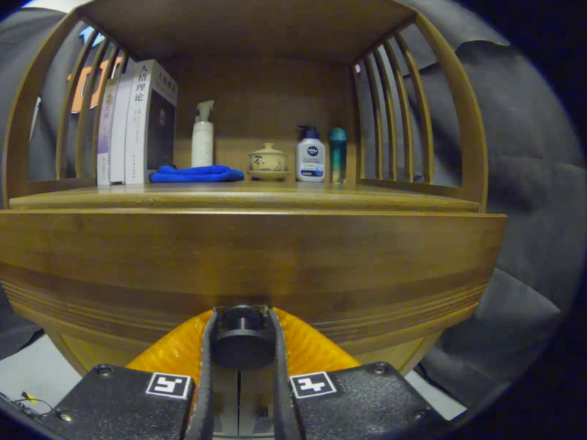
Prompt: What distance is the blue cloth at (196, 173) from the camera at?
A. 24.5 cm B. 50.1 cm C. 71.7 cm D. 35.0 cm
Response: D

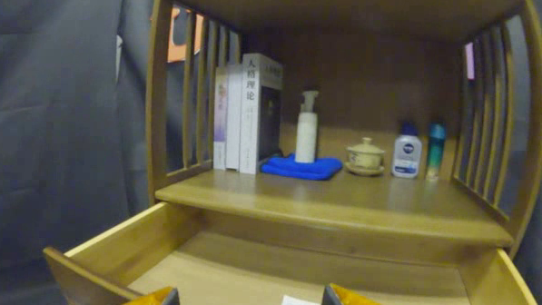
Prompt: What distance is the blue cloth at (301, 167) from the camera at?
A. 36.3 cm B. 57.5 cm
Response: B

